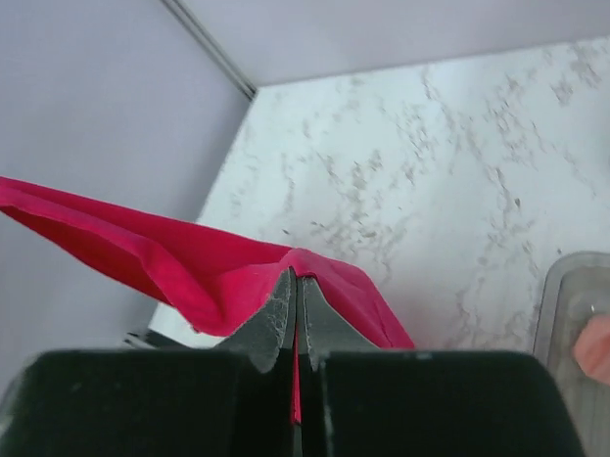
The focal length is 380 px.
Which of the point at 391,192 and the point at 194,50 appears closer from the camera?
the point at 391,192

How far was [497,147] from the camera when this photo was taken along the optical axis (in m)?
0.636

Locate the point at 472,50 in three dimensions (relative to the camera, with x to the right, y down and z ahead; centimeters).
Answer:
(32.6, -34.6, 73.9)

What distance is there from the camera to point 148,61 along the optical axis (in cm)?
86.5

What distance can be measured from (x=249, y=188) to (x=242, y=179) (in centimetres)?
4.1

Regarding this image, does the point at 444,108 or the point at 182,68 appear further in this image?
the point at 182,68

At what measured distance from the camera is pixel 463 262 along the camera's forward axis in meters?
0.583

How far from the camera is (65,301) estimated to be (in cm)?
78.4

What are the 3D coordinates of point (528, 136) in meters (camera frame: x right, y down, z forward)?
(0.361, -0.149, 0.617)

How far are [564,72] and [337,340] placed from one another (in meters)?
0.752

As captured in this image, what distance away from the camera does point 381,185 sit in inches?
28.38

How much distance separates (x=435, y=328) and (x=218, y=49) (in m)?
0.852

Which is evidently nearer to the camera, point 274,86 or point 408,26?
point 408,26

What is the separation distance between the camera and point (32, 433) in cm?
3.0

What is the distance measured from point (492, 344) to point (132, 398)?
57.1 centimetres

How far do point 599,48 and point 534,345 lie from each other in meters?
0.499

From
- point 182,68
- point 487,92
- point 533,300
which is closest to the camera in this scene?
point 533,300

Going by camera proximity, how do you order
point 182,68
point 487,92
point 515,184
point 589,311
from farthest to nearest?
point 182,68 → point 487,92 → point 515,184 → point 589,311

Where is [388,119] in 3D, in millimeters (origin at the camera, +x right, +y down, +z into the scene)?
(170, -223, 784)

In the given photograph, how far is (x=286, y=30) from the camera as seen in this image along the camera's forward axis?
860 mm

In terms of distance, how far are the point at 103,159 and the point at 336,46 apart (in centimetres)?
56.8

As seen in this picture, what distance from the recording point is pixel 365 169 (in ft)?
2.483

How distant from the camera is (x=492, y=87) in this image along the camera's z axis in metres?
0.691
